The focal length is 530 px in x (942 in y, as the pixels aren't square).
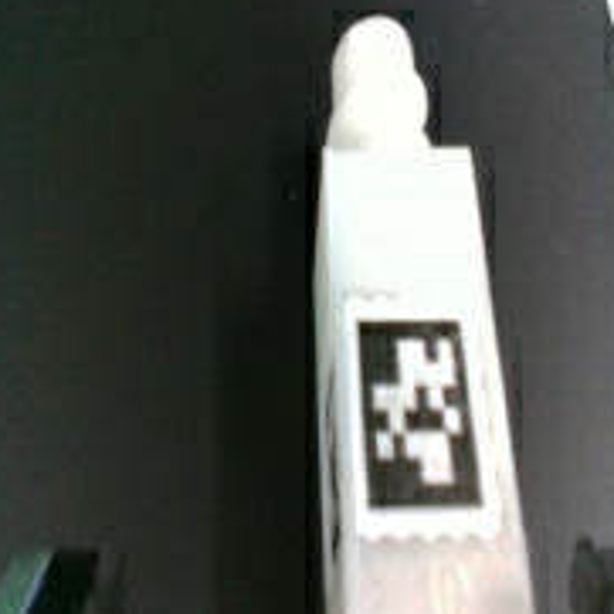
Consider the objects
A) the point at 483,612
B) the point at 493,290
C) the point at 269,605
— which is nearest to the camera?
the point at 483,612

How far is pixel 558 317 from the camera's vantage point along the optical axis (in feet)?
0.44

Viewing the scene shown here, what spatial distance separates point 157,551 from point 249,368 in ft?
0.10

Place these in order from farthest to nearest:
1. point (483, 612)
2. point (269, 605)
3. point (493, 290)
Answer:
1. point (493, 290)
2. point (269, 605)
3. point (483, 612)

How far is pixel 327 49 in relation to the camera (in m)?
0.15

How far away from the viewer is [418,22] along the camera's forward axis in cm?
16.0

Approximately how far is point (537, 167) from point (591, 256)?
19mm

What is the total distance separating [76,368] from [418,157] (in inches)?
3.20

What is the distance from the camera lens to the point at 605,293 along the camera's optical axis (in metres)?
0.14

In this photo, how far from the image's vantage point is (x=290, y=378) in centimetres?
12.6

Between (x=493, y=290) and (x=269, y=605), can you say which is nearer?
(x=269, y=605)

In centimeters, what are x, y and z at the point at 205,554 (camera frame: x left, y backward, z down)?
(2.2, -11.4, 3.0)

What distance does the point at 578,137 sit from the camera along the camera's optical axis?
0.15 m

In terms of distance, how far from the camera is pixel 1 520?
11.4 cm

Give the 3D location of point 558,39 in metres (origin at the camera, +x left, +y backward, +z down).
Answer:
(-0.076, -0.162, -0.046)

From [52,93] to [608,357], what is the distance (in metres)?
0.15

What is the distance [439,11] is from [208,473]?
0.10m

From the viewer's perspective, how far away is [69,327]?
12.7cm

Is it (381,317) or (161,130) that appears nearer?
(381,317)

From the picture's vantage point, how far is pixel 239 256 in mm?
135

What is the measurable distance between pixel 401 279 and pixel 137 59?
90 mm

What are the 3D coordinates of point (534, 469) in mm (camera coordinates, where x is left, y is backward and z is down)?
(-52, -124, 21)

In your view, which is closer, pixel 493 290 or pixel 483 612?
pixel 483 612
